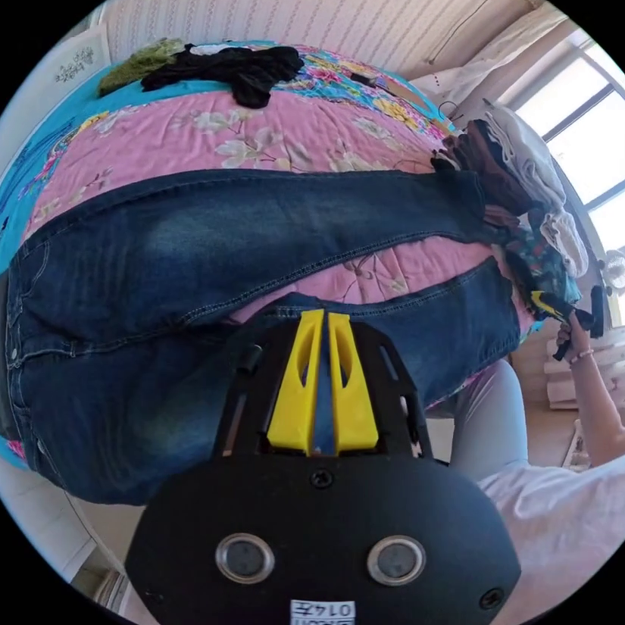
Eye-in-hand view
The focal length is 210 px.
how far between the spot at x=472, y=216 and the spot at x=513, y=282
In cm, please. About 24.9 cm, straight-line.
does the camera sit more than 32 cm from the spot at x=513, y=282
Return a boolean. True
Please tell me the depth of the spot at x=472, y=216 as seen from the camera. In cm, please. 43.7 cm from the camera.
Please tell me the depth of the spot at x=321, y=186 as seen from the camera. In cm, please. Maybe 33.5 cm.
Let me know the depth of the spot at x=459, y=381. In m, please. 0.322 m, roughly.
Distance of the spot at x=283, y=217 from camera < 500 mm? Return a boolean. True
